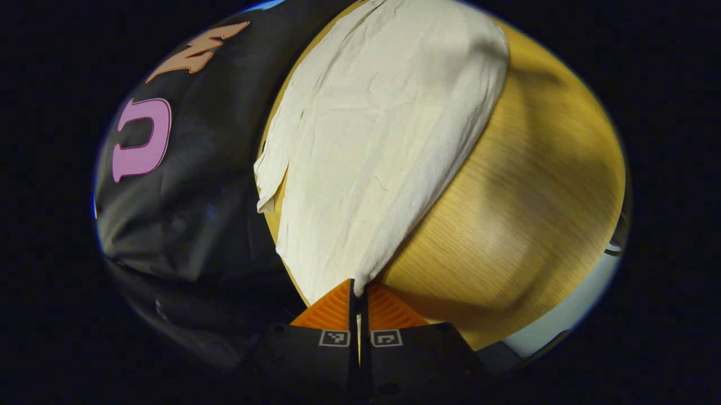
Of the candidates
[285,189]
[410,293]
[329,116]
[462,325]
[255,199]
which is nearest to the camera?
[462,325]

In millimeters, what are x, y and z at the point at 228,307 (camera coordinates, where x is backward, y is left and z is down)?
(-397, 448, 399)

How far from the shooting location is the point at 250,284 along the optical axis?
0.55 metres

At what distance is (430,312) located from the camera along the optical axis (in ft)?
0.33

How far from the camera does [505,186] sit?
71mm

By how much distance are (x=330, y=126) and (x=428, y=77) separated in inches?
5.12

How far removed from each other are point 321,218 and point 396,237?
4.18 inches

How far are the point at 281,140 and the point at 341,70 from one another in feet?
0.75

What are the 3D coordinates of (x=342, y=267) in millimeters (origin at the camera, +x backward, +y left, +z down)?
(-172, 17, 71)

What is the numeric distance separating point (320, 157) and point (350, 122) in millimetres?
64

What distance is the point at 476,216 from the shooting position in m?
0.09

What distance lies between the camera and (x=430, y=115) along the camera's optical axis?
0.10m

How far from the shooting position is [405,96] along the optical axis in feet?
0.37

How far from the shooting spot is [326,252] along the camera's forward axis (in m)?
0.19

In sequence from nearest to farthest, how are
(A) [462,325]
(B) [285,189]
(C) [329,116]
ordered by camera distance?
(A) [462,325], (C) [329,116], (B) [285,189]

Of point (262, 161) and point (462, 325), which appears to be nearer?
point (462, 325)

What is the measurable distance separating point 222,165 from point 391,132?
67.9 centimetres

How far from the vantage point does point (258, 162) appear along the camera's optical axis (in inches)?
18.27

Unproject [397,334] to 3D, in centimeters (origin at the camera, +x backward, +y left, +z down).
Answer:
(-6.1, -1.7, 6.7)

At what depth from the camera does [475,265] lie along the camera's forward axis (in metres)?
0.08

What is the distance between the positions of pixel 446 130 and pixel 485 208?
0.06 m

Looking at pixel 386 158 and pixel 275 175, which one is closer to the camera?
pixel 386 158

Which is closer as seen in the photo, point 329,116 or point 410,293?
point 410,293
